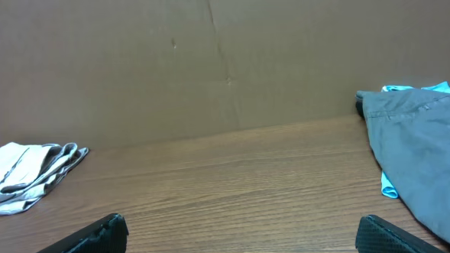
<question>how far left or right do the fingers have to go to be in line with the grey garment near x=428, y=124
a: right by 30.2 cm
b: left by 30.2 cm</question>
<answer>a</answer>
<question>depth from camera for the grey garment near x=428, y=124
a: 26.9 cm
b: 39.9 cm</question>
<answer>b</answer>
